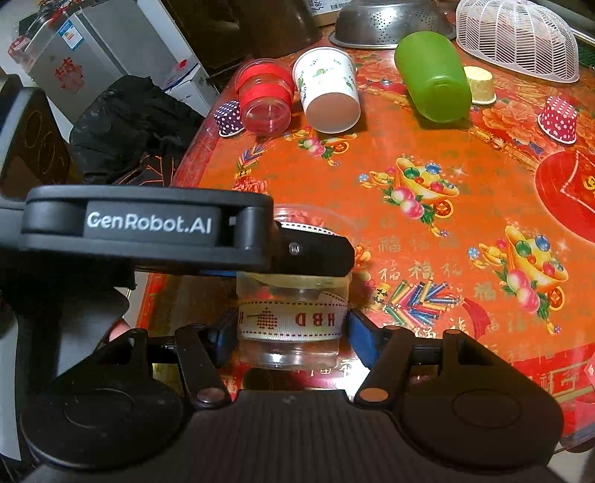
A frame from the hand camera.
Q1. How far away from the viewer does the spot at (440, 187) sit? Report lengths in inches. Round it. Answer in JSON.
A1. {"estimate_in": 8}

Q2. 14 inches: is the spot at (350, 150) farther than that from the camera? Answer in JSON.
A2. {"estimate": false}

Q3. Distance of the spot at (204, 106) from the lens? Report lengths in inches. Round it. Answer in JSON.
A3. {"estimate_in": 42}

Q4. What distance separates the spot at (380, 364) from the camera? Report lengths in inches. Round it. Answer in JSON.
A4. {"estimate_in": 3}

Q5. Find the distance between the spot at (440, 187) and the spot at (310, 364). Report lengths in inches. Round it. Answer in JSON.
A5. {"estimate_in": 6}

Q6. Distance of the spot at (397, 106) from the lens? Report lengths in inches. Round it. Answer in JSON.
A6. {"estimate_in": 10}

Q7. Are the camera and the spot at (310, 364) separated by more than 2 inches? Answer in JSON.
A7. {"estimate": true}

